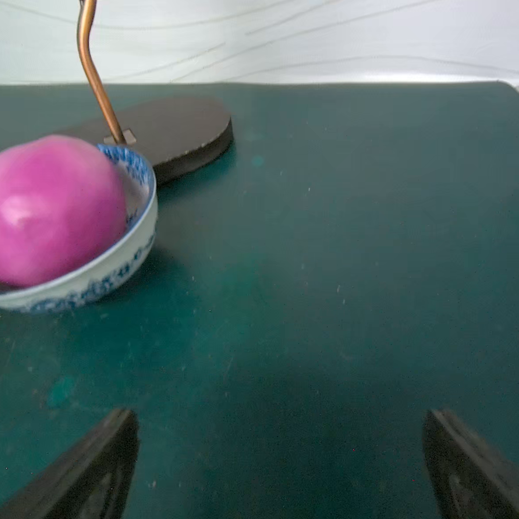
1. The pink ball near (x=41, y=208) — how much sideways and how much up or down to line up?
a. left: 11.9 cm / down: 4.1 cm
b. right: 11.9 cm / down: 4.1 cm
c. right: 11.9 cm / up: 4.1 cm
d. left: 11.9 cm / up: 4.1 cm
d. left: 11.9 cm / up: 4.1 cm
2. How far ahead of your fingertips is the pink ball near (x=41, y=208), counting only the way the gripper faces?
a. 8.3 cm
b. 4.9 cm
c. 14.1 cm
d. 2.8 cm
a. 8.3 cm
